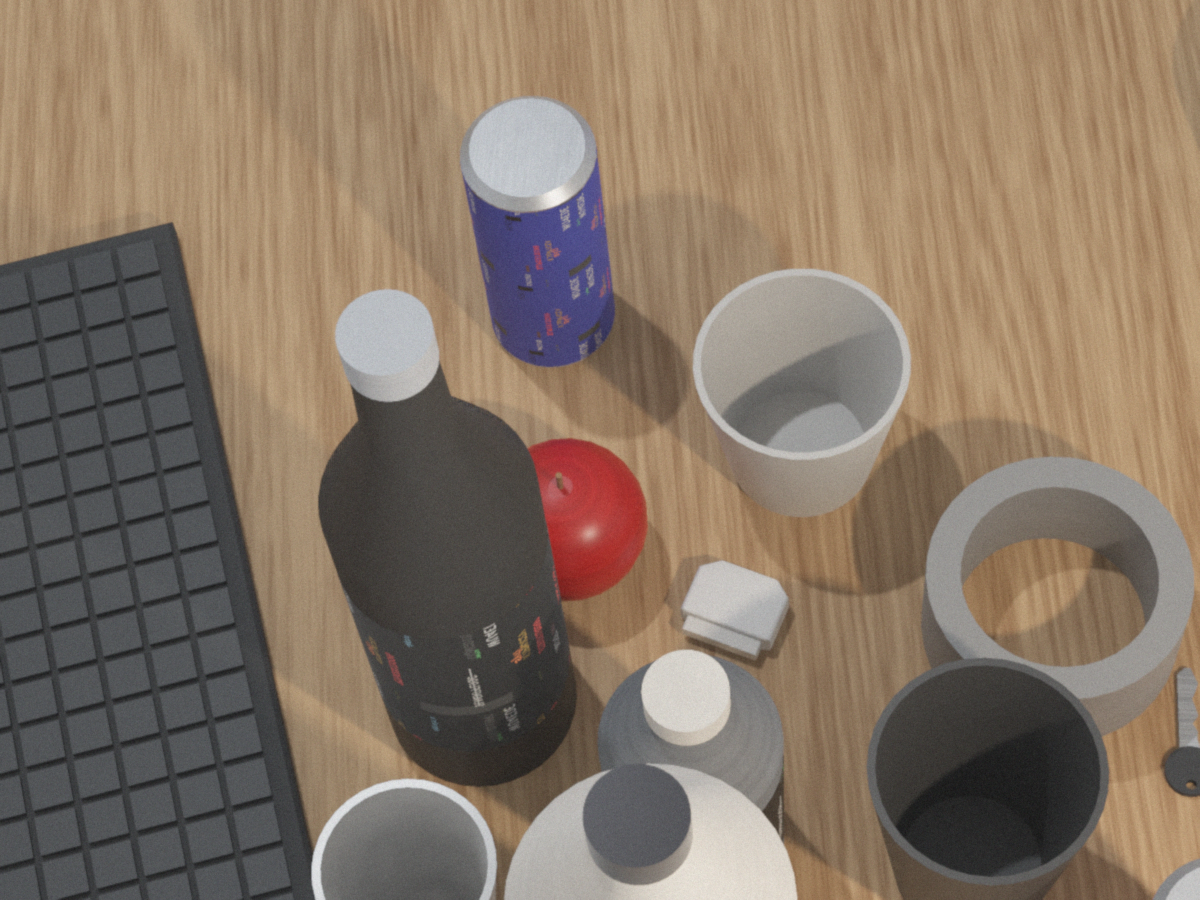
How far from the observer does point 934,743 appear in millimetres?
1041

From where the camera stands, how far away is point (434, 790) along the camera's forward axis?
1.006 meters

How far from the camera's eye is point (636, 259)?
1207 mm

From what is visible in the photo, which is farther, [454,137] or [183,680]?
[454,137]

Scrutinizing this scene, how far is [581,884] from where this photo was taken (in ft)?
2.601

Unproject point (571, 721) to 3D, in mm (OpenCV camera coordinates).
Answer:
(-11, 108, 1111)

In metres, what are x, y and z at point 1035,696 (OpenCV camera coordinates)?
(0.157, 0.089, 1.006)

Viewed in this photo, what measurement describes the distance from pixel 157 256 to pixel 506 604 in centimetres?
32.0

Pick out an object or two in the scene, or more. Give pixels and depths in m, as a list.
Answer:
- bottle (444,558): 0.927 m
- cup (801,386): 1.166 m

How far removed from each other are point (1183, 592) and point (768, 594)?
16.4cm

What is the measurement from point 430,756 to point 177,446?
18.0cm

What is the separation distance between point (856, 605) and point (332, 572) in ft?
0.706

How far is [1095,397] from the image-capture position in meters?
1.163

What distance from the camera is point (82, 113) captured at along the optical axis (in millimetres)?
1259

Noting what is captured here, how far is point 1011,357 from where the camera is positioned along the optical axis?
117.4 cm

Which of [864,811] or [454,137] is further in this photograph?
[454,137]

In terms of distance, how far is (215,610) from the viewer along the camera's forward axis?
1126mm

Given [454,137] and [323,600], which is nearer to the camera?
[323,600]
